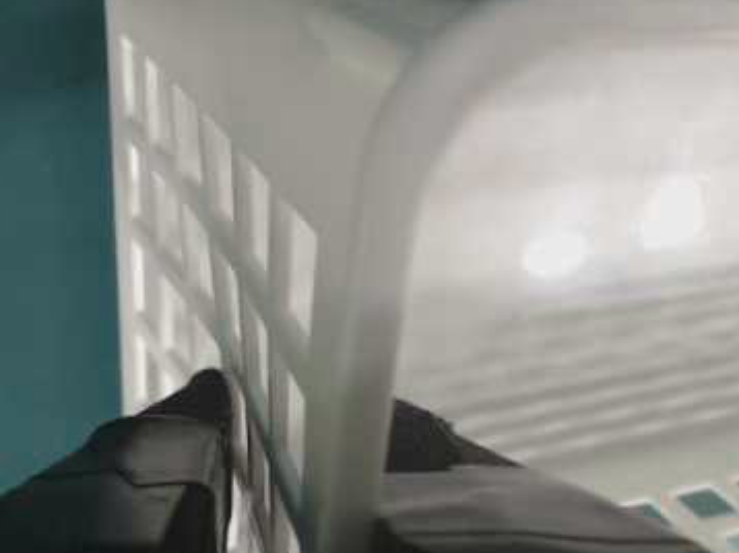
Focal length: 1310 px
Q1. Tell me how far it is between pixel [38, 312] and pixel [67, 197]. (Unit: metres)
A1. 0.02 m

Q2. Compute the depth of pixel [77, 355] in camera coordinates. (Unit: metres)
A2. 0.23 m

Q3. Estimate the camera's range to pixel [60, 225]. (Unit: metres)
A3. 0.22 m

